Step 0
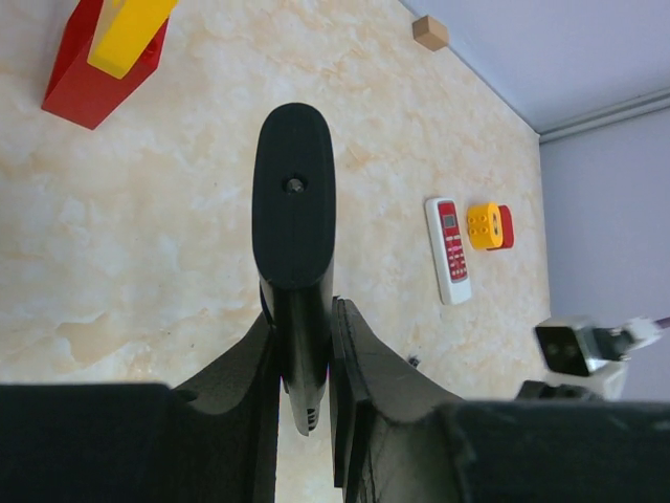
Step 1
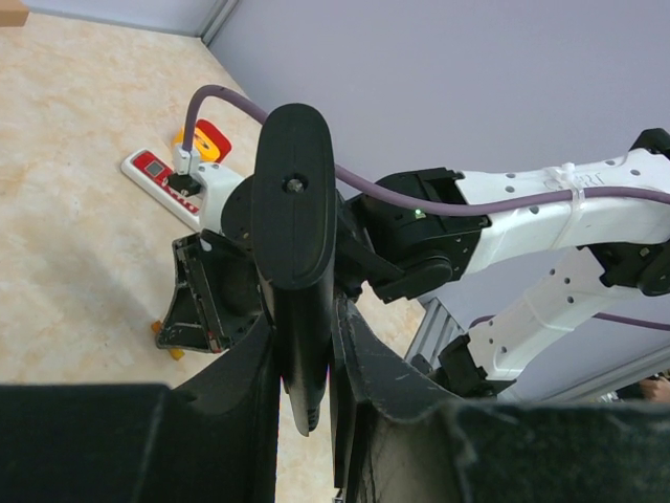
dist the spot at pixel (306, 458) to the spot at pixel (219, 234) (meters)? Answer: 0.266 m
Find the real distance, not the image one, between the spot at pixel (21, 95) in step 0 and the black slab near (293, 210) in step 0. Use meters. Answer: 0.269 m
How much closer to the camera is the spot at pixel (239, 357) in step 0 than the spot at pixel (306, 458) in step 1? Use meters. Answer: 0.380 m
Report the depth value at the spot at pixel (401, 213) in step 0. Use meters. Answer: 0.531 m
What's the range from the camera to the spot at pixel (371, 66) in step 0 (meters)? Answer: 0.528 m
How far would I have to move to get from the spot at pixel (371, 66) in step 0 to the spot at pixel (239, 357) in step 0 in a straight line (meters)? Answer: 0.497 m
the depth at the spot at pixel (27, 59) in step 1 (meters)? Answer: 0.524 m
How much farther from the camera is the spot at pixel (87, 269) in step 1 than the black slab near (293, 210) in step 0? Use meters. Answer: 0.341 m
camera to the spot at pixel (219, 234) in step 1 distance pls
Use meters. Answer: 0.366 m
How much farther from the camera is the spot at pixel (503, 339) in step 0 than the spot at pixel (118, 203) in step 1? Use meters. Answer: 0.185 m
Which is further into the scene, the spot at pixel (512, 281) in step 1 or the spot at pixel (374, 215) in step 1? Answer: The spot at pixel (512, 281) in step 1
